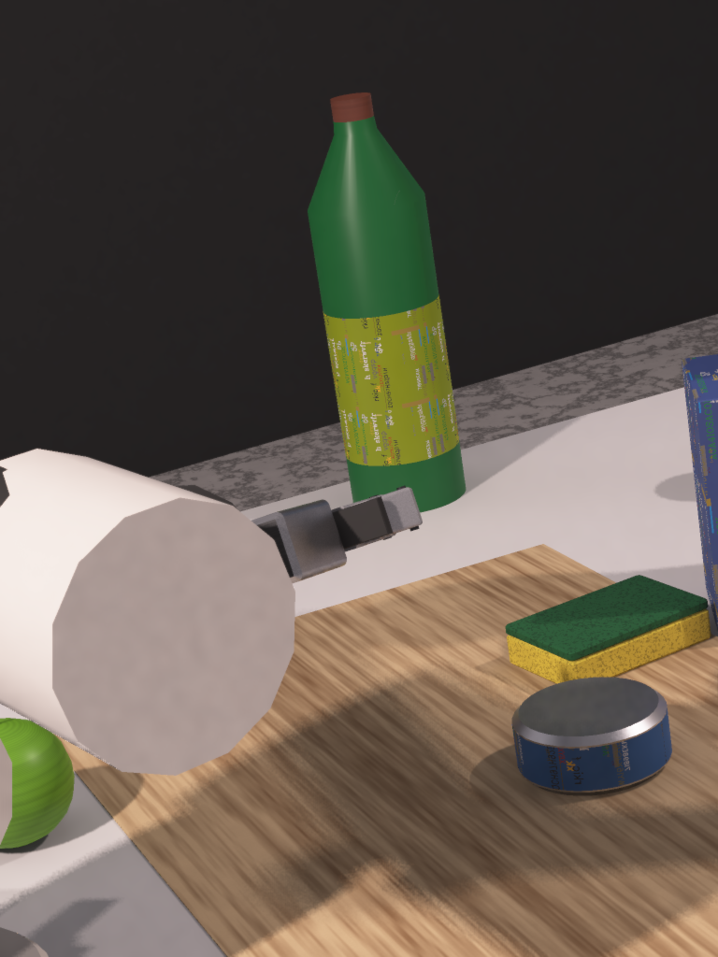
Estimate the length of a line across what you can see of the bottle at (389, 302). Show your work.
True size ≈ 8.6 cm
Opposite edges: (323, 312), (438, 295)
Apparent size = √((438 − 323)² + (312 − 295)²) = 116 px
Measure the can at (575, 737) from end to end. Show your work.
True size ≈ 8.3 cm
Opposite edges: (515, 745), (668, 727)
Apparent size = √((668 − 515)² + (745 − 727)²) = 154 px
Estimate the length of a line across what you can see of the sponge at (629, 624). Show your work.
True size ≈ 12.0 cm
Opposite edges: (518, 666), (701, 597)
Apparent size = √((701 − 518)² + (666 − 597)²) = 196 px
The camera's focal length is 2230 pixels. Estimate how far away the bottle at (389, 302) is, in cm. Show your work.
Depth = focal length × true size / apparent size = 2230 × 8.6 / 116 = 165.3 cm
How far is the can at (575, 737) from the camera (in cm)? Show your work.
Depth = focal length × true size / apparent size = 2230 × 8.3 / 154 = 120.2 cm
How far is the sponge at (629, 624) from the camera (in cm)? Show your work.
Depth = focal length × true size / apparent size = 2230 × 12.0 / 196 = 136.5 cm
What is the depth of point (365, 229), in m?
1.618
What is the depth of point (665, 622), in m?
1.347
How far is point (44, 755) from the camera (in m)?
1.217
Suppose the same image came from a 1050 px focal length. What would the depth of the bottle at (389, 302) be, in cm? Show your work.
Depth = focal length × true size / apparent size = 1050 × 8.6 / 116 = 77.8 cm
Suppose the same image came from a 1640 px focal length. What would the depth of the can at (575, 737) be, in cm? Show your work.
Depth = focal length × true size / apparent size = 1640 × 8.3 / 154 = 88.4 cm
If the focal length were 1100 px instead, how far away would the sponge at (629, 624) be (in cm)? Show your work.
Depth = focal length × true size / apparent size = 1100 × 12.0 / 196 = 67.3 cm
